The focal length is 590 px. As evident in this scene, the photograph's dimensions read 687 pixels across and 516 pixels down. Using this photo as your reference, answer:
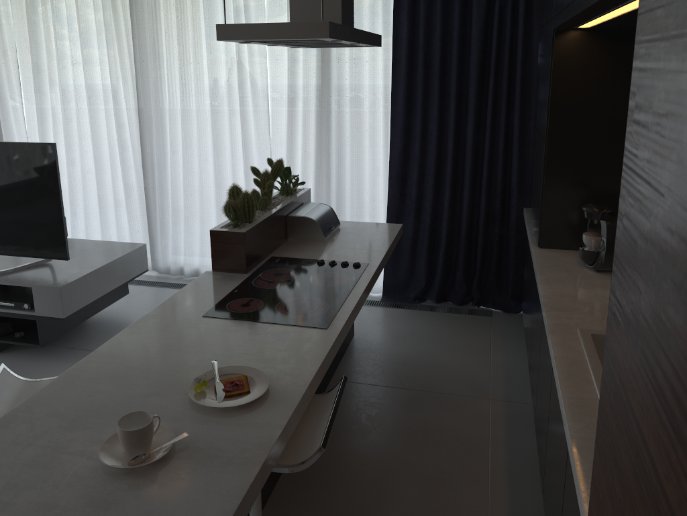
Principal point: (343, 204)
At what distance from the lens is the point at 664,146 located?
430 mm

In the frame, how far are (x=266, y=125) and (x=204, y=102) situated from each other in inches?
21.3

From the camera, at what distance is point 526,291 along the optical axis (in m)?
3.82

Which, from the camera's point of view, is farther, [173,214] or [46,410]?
[173,214]

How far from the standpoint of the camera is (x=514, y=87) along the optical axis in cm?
395

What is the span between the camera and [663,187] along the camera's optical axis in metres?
0.43

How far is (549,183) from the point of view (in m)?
3.04

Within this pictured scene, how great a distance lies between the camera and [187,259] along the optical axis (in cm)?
485

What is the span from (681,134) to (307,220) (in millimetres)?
2883

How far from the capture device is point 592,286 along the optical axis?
2581 mm

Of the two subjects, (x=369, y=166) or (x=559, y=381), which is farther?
(x=369, y=166)

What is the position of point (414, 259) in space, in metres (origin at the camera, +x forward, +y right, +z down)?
(4.37, 0.52, 0.40)

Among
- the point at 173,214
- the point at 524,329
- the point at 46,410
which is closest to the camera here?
the point at 46,410

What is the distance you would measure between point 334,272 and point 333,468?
2.80ft

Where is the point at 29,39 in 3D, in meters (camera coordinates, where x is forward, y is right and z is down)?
(4.75, -2.52, -1.32)

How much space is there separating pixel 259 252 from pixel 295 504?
113 centimetres

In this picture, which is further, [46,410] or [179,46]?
[179,46]

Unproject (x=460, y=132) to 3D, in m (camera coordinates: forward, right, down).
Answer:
(4.11, 0.81, -0.50)

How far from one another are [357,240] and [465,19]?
1725 millimetres

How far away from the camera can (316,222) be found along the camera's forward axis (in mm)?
3235

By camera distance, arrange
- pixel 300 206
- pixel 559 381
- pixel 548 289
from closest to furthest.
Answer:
pixel 559 381, pixel 548 289, pixel 300 206

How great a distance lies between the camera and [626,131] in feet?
1.81

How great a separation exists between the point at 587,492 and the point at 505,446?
1465 millimetres
